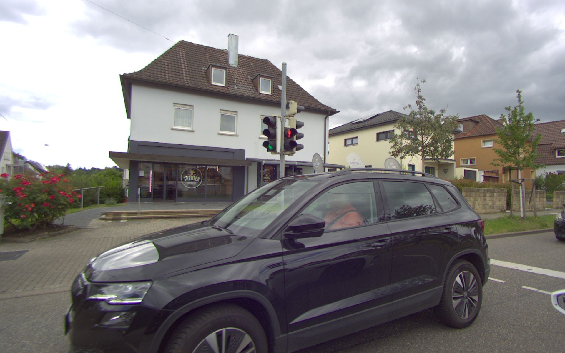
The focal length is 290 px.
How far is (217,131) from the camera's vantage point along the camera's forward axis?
1754 cm

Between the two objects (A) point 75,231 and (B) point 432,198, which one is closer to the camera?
(B) point 432,198

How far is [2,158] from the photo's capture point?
4942 cm

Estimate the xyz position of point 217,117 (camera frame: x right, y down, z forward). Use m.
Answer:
(-4.07, -3.56, 17.56)

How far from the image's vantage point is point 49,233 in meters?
7.85

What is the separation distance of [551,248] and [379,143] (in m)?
19.7

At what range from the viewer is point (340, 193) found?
2929 millimetres

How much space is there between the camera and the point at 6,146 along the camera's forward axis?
168 ft

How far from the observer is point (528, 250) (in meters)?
6.77

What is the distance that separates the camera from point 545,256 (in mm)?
6117

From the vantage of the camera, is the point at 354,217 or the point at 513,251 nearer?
the point at 354,217

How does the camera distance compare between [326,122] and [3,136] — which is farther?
[3,136]

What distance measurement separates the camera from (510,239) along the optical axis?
27.5 ft

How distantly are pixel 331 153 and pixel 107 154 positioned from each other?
2213 centimetres

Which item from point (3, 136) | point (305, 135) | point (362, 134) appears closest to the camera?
point (305, 135)

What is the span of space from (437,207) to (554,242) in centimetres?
751

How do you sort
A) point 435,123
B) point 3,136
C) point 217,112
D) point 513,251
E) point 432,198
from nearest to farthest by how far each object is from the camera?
1. point 432,198
2. point 513,251
3. point 435,123
4. point 217,112
5. point 3,136

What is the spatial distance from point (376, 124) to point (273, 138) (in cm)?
2182

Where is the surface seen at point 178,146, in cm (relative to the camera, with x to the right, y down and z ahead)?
(-608, -177, 1656)

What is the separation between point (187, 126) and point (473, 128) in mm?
32154

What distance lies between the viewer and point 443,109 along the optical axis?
10.1 m

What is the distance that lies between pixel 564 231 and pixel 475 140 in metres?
28.2

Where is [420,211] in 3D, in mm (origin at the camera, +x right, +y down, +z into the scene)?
(1346, 310, 2873)
